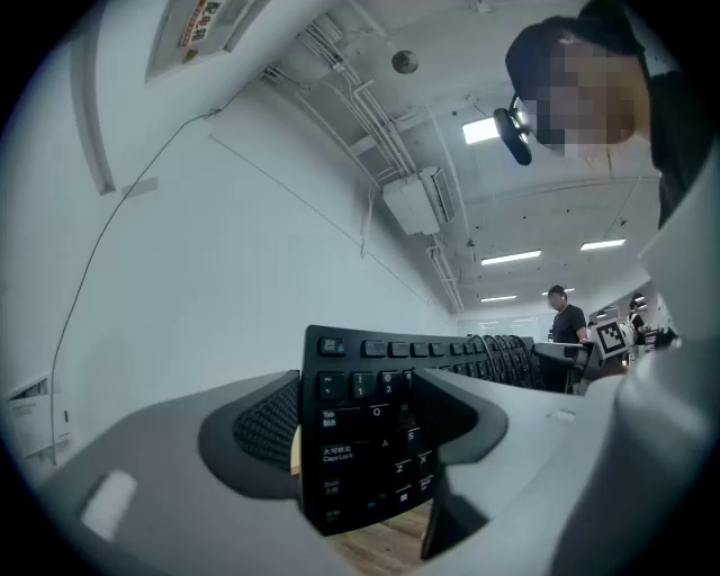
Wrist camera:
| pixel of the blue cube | Not in this picture |
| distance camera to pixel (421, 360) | 10.5 centimeters |
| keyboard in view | Yes |
